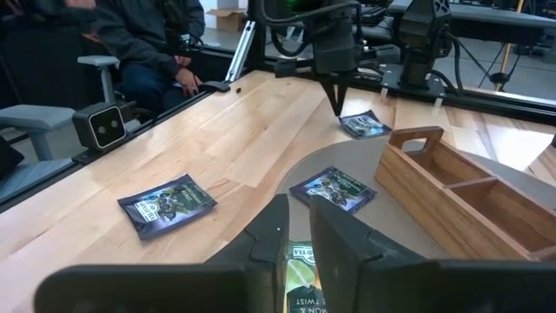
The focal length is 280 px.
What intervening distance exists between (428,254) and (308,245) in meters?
0.109

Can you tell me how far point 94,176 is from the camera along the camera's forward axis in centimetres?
31.2

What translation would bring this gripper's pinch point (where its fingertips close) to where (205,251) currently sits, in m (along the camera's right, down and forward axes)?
(-0.070, 0.061, 0.129)

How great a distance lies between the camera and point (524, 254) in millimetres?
194

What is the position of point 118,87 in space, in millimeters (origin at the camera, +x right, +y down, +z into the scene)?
(-770, -348, 1372)

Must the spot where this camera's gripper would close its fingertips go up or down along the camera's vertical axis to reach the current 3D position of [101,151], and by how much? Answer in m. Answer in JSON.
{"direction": "up", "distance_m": 0.027}

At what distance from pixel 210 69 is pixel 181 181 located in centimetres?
51.7

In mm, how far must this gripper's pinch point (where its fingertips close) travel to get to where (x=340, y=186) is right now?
215

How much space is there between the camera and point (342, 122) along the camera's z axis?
471mm

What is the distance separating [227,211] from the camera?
28.0 centimetres

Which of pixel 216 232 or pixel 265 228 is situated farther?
pixel 216 232

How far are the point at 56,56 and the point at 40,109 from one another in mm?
887

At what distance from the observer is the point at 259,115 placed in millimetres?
473

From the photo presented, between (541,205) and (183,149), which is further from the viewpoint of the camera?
(183,149)

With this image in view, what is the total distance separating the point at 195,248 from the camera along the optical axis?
241 mm

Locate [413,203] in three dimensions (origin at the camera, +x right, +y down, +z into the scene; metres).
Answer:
(0.141, 0.047, 0.287)

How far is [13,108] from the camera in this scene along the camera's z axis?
785 millimetres

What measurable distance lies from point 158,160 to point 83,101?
57.95 inches

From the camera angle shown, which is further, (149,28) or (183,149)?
(149,28)

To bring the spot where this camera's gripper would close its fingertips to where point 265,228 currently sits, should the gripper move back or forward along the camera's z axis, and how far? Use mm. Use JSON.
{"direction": "back", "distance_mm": 34}

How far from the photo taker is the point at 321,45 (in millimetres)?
363

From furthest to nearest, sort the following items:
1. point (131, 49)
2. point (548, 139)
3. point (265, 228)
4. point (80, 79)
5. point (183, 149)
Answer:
point (80, 79) → point (131, 49) → point (548, 139) → point (183, 149) → point (265, 228)

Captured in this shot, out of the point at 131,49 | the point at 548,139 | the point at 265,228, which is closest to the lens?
the point at 265,228

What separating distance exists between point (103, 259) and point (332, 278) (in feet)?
0.710

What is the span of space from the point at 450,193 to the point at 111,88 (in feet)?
4.939

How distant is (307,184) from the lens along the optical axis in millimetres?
315

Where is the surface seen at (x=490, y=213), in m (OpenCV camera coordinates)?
(0.214, 0.055, 0.278)
